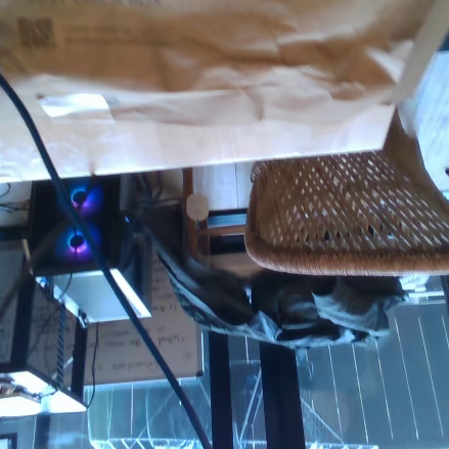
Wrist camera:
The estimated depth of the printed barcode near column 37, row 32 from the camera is 43.3 centimeters.
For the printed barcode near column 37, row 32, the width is 2.3 centimeters.
